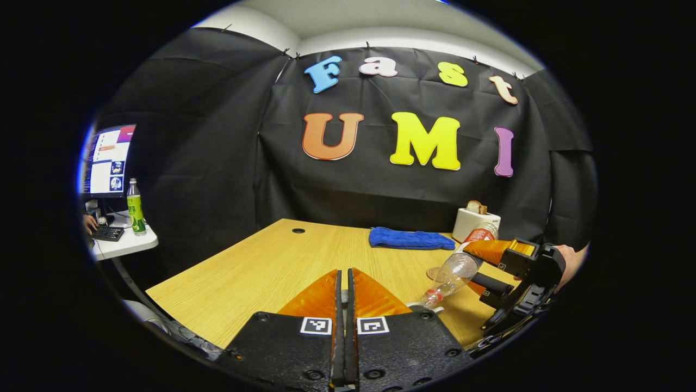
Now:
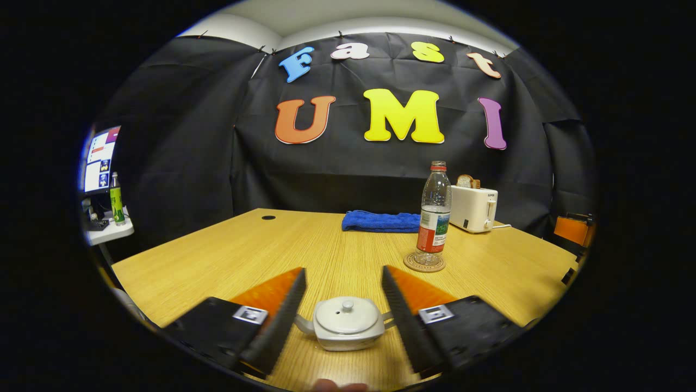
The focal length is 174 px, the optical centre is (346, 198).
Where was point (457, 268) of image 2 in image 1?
hidden
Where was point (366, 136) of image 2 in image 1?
[392, 159]
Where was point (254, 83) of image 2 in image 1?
[279, 89]
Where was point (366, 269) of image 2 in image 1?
[402, 283]
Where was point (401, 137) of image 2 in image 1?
[423, 162]
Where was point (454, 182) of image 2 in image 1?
[465, 206]
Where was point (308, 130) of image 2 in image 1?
[336, 147]
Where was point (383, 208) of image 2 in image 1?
[401, 225]
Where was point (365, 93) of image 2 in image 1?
[393, 116]
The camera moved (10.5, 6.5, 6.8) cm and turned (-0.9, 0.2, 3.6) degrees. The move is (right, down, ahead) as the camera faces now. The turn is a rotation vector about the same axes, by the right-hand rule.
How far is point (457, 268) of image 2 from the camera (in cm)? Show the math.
Same point in image 1: hidden, so can't triangulate
Depth by eye: about 26.5 cm
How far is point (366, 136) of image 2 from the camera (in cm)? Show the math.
Same point in image 1: (392, 159)
Lens distortion: too large to triangulate
Depth by eye: about 67.6 cm
